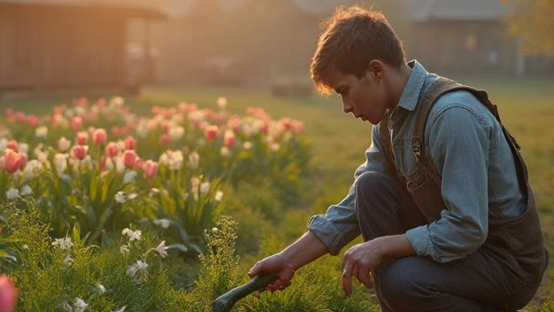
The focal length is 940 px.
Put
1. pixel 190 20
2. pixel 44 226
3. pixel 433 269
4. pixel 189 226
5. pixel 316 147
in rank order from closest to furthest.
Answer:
pixel 433 269 → pixel 44 226 → pixel 189 226 → pixel 316 147 → pixel 190 20

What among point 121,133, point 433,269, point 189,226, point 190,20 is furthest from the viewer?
point 190,20

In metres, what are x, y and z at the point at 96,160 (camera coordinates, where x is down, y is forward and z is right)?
(0.04, 7.48, -1.45)

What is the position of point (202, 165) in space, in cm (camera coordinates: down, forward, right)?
(10, 965, -77)

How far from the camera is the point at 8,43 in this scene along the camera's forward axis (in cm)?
2642

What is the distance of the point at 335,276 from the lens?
594 centimetres

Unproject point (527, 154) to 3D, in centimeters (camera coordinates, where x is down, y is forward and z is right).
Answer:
(-3, 1519, 389)

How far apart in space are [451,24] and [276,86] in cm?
2388

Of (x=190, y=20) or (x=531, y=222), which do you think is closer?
(x=531, y=222)

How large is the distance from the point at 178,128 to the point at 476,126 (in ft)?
15.4

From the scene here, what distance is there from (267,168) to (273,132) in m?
0.84

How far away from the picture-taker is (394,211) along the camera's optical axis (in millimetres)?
4722

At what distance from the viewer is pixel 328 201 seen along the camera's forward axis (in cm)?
924

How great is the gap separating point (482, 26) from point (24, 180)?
4962 centimetres

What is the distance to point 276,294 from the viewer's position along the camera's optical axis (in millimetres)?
5048

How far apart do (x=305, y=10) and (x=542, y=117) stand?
1172 inches

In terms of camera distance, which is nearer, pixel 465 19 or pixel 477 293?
pixel 477 293

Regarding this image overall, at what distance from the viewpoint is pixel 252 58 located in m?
53.0

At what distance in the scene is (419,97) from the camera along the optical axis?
448cm

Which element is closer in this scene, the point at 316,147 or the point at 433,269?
the point at 433,269

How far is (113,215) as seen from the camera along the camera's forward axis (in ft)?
22.0

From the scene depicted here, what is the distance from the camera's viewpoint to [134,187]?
23.1ft

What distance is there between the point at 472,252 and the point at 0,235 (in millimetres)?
2801
